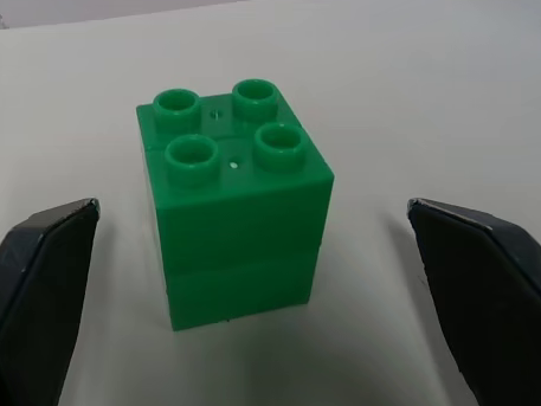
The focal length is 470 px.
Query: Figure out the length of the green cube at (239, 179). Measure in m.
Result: About 0.047 meters, I think.
